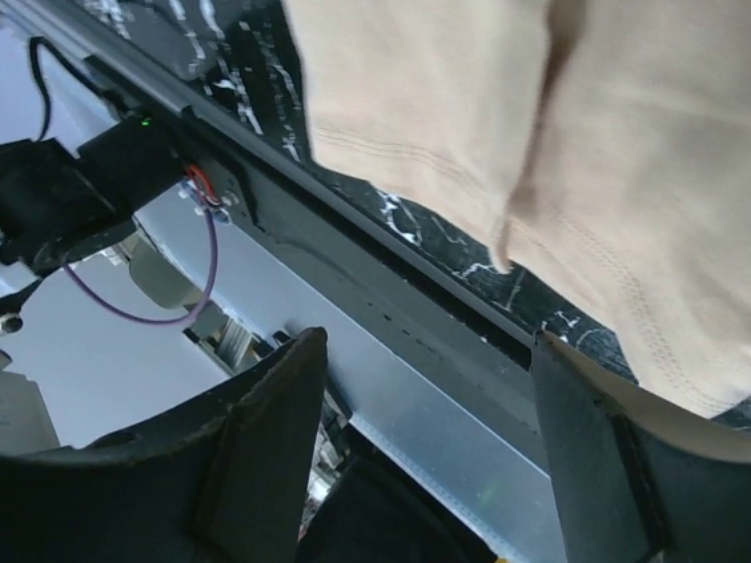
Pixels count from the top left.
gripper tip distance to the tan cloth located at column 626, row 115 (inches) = 3
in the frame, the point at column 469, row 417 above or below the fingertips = below
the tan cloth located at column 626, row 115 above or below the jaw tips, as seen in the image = above
